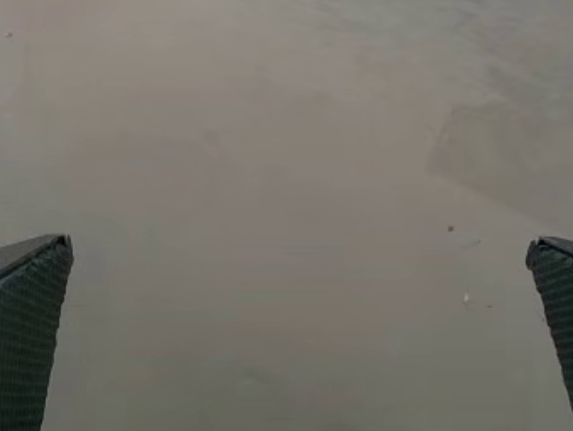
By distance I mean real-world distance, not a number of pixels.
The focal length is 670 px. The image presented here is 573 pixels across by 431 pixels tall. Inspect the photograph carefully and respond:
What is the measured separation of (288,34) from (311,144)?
4.3cm

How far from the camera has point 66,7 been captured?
180mm

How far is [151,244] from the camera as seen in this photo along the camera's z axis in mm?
135

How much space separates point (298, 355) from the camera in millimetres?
127

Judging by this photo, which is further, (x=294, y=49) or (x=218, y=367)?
(x=294, y=49)

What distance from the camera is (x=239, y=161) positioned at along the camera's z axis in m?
0.16

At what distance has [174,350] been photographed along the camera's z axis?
11.8 cm

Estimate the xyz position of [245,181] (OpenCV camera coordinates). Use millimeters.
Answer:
(-9, -8, 154)

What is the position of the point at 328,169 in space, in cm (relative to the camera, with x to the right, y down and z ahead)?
(1.0, -1.1, 16.2)

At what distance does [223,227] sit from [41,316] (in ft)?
0.20

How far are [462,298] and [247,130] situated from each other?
6.4cm

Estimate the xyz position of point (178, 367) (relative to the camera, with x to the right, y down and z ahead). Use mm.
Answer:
(-19, 27, 116)

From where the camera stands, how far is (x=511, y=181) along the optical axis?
17.4 centimetres

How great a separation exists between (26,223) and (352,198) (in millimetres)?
74

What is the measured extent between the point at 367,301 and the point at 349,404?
24mm

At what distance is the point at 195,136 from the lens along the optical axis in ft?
0.52

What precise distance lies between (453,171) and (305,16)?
66 mm

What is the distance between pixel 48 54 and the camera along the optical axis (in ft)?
0.55

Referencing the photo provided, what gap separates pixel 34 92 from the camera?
0.16 m

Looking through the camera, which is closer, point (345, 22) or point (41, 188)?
point (41, 188)
